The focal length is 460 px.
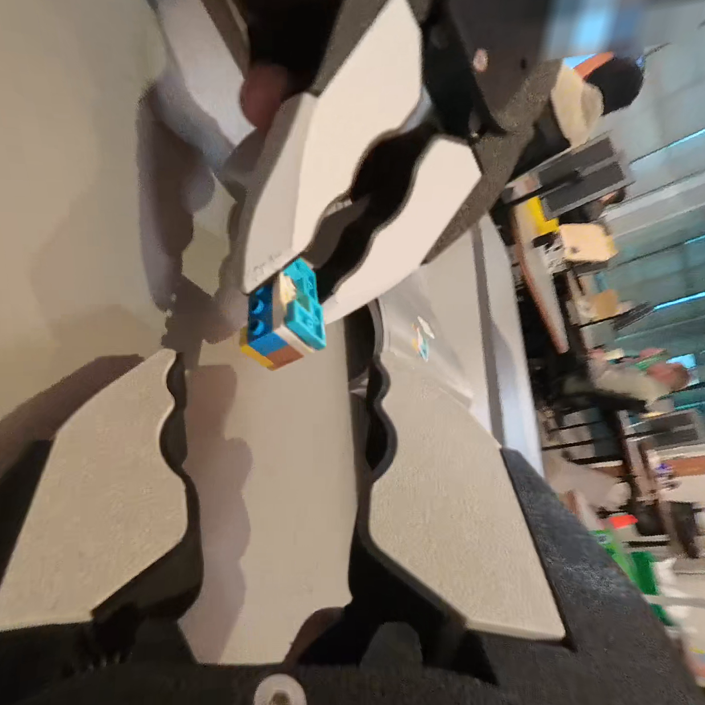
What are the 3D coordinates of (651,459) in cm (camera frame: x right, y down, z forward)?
(251.1, 94.7, 441.6)

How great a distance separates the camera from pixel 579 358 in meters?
3.830

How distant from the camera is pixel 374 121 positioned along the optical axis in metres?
0.144

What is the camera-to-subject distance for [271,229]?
133 mm

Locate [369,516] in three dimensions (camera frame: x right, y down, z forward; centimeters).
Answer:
(0.2, 2.8, 7.7)

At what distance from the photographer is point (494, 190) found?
19.1 centimetres

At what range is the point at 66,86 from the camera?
0.154 metres

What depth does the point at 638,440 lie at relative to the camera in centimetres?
423.4

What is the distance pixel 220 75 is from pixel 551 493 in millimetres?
254

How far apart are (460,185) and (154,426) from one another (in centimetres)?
13.9

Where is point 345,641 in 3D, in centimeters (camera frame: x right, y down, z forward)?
(-0.5, 12.4, 19.0)

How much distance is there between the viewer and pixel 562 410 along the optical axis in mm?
4221

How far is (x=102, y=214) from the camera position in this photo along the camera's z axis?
5.94 inches

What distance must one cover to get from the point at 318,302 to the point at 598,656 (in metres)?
0.113

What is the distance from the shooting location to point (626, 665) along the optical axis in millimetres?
62
